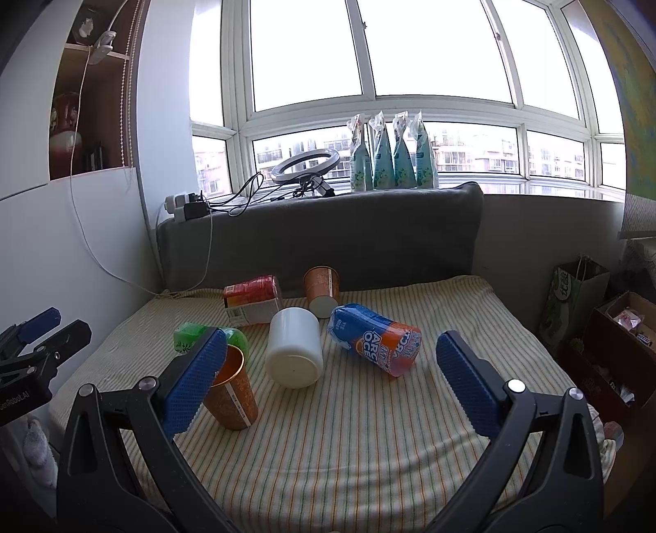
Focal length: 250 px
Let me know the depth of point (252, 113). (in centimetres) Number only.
114.0
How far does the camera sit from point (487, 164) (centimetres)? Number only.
113.1
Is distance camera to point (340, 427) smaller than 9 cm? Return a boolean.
false
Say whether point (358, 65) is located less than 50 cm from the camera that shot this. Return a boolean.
false
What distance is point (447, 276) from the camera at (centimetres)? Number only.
53.1
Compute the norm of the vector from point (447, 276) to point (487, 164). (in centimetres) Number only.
102.2
